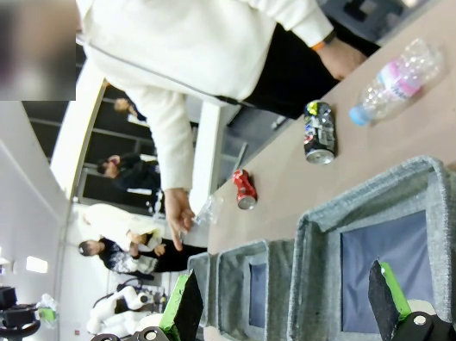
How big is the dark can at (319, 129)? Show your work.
Physical size ≈ 11.9 cm
Endpoints: (319, 101), (319, 164)
Size in the image = 164 - 101 = 63 px
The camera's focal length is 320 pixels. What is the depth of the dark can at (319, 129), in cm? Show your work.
Depth = focal length * physical size / size in the image = 320 * 11.9 / 63 = 60.4 cm
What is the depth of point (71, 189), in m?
4.387
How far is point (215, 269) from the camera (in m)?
0.872
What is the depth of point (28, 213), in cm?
303.7
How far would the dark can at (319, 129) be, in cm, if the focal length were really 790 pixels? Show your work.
Depth = focal length * physical size / size in the image = 790 * 11.9 / 63 = 149.2 cm
